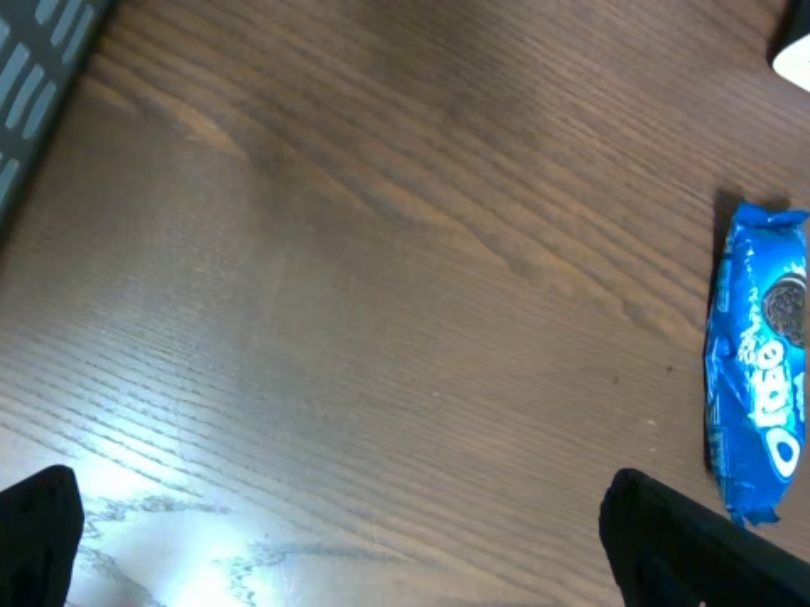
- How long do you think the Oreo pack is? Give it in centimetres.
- 20.5 centimetres
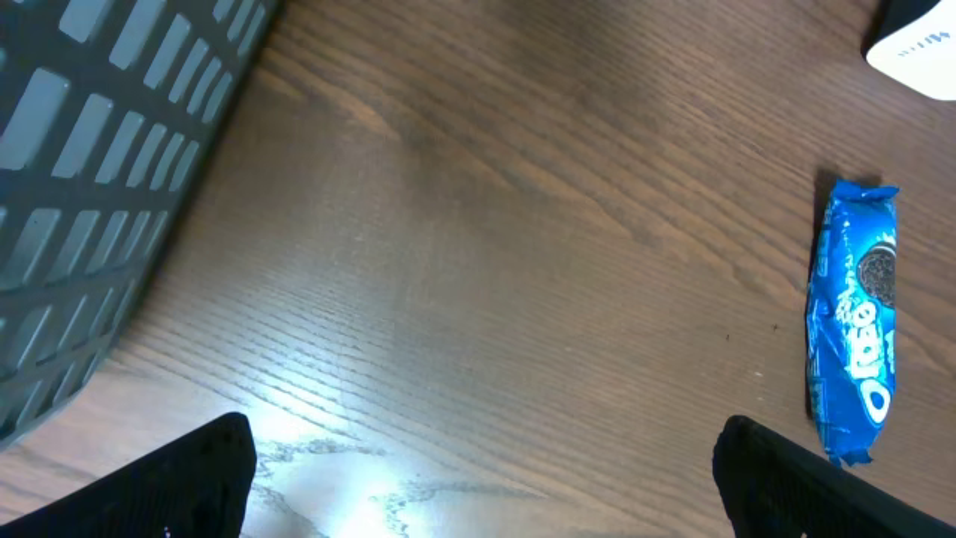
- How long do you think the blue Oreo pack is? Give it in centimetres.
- 20.1 centimetres
